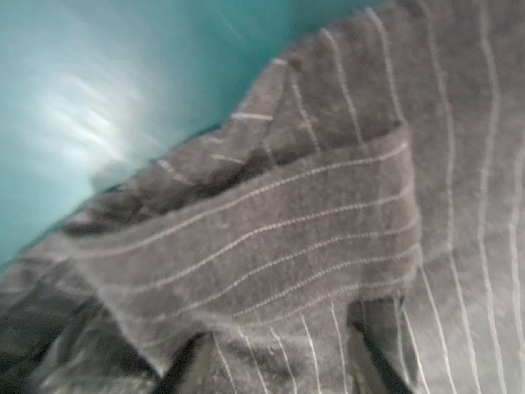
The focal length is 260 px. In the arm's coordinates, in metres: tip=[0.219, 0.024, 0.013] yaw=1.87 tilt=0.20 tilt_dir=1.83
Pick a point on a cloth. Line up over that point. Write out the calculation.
Cloth: pixel (414, 190)
Where the gripper would land: (276, 349)
Offset right in the picture ≈ 0.045 m
Offset up in the picture ≈ 0.054 m
Picture right, in the arm's axes = (cos(yaw), sin(yaw)) = (cos(1.87), sin(1.87)) = (-0.295, 0.956)
Picture up, in the arm's axes = (-sin(yaw), cos(yaw)) = (-0.956, -0.295)
Move = offset right × picture right + offset up × picture up = 0.045 × (-0.295, 0.956) + 0.054 × (-0.956, -0.295) = (-0.065, 0.027) m
Goal = tip + move = (0.219, 0.024) + (-0.065, 0.027) = (0.154, 0.051) m
Length of the move = √((-0.065)² + 0.027²) = 0.070 m
Lined up to begin with (within 0.02 m)? 0.070 ≥ 0.02, so no
